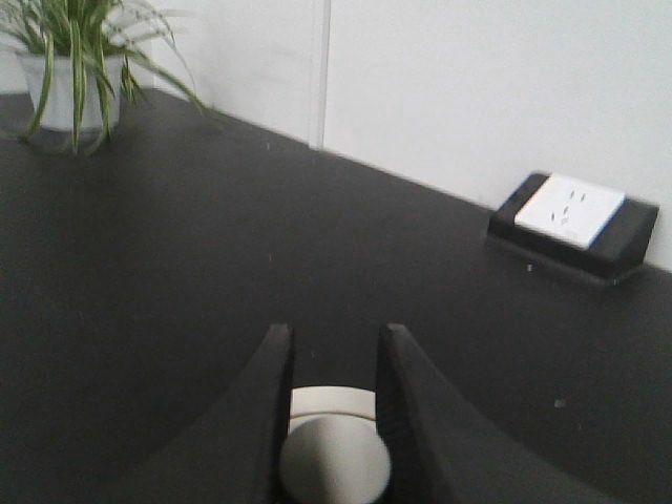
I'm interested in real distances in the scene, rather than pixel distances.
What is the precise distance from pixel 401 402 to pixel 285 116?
3.254ft

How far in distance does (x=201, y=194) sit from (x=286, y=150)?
0.268 meters

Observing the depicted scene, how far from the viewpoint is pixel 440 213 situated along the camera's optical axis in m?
0.708

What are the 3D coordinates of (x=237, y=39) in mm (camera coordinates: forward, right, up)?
(1096, -212, 410)

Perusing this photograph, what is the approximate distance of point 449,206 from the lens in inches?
29.08

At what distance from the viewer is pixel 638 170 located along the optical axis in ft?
1.914

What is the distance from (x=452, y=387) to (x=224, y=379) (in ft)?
1.004

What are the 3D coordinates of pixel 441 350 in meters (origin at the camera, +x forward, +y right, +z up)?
(0.422, 0.083, -0.094)

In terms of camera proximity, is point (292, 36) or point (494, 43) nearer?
point (494, 43)

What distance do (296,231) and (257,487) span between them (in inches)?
21.86

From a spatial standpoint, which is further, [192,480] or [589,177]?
[589,177]

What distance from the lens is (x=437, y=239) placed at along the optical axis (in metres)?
0.627

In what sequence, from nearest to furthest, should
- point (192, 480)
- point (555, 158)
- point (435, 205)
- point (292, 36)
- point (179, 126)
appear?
point (192, 480) → point (555, 158) → point (435, 205) → point (292, 36) → point (179, 126)

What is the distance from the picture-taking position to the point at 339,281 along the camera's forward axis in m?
0.513

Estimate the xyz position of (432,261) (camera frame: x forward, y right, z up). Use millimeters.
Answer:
(570, 102, -31)

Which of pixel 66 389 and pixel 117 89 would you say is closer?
pixel 66 389

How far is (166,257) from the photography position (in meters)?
0.532

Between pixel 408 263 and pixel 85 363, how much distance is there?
1.068ft

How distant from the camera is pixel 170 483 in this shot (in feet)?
0.211

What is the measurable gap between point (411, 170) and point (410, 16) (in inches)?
8.97

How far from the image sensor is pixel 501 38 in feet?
2.174

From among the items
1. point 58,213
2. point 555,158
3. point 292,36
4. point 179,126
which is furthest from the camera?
point 179,126

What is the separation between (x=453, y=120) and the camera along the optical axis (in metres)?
0.751
